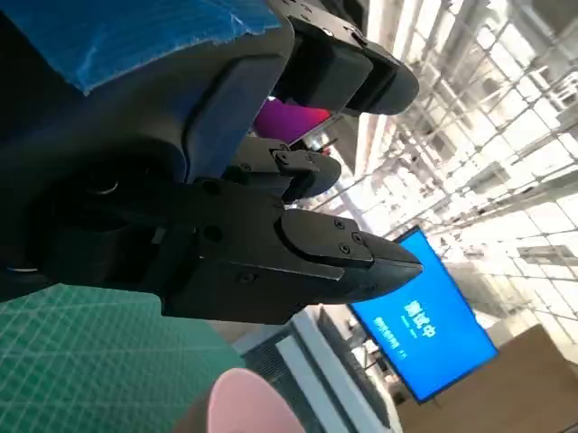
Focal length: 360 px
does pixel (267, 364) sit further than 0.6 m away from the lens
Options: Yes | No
Yes
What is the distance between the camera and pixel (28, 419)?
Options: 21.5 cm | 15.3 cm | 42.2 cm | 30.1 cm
21.5 cm
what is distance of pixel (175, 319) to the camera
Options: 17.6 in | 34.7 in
17.6 in
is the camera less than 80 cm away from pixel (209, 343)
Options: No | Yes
Yes
